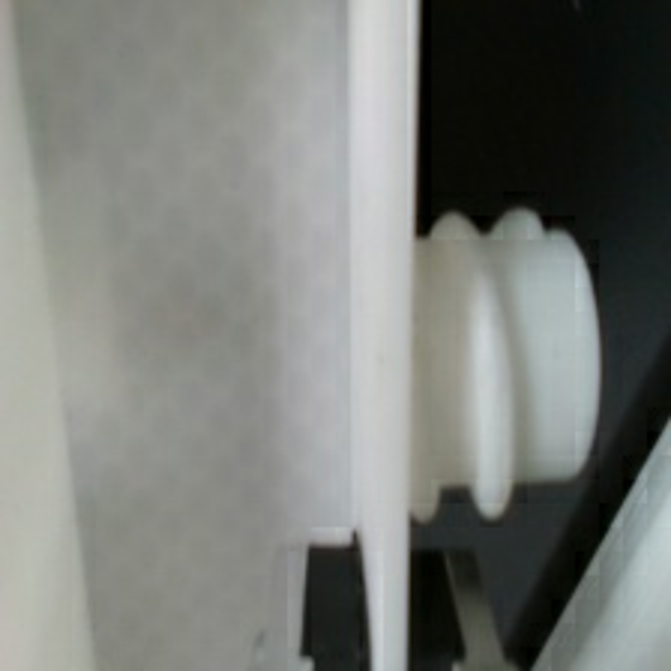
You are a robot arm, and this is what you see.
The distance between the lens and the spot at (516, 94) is 0.091 m.
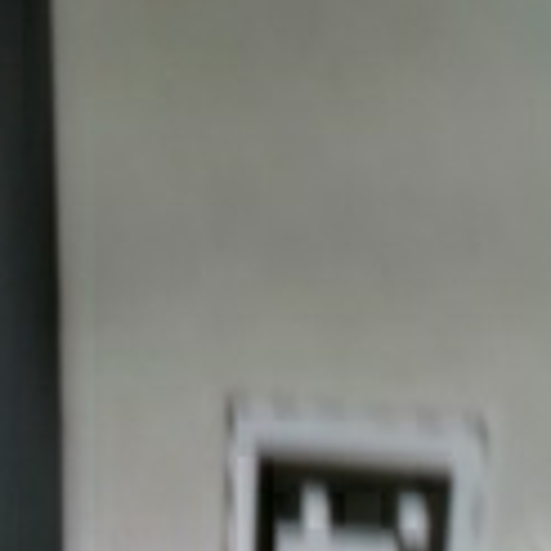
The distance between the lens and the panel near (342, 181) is 0.069 m.
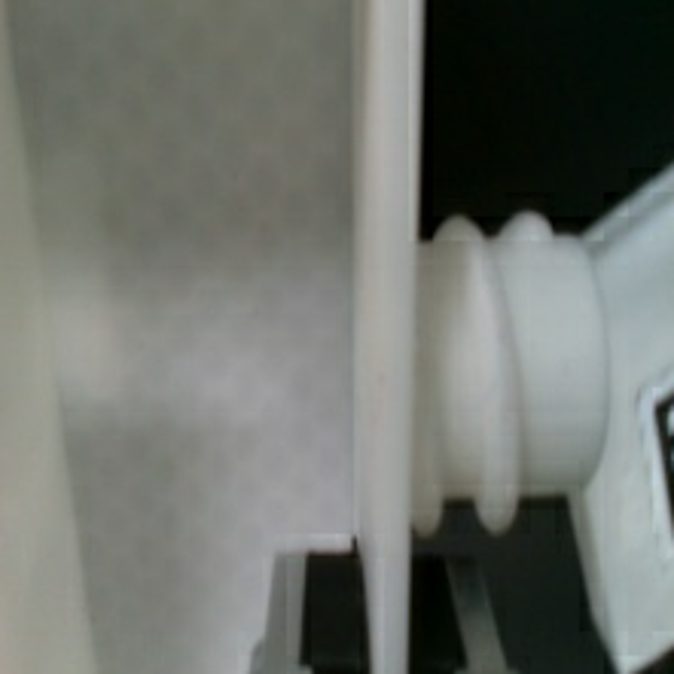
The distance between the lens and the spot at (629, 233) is 0.085 m.
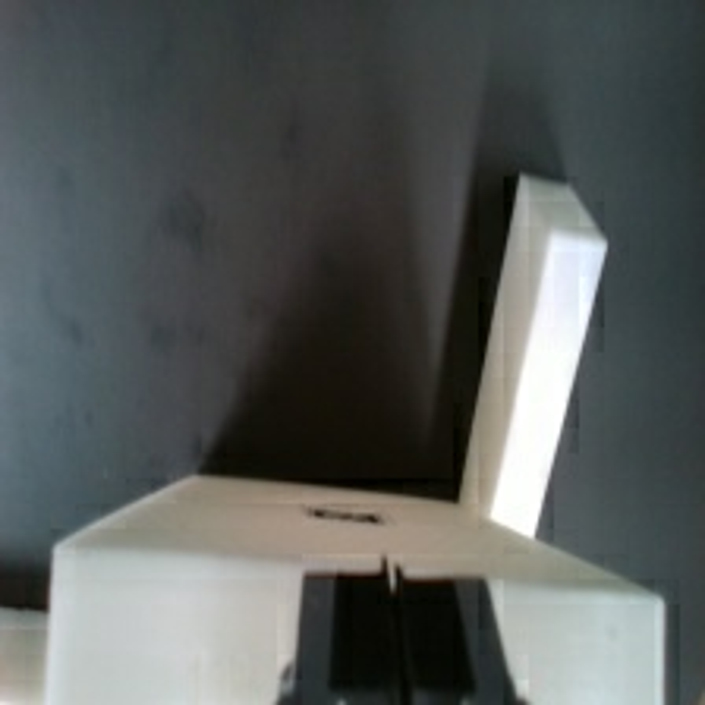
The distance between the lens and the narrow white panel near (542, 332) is 0.176 m.
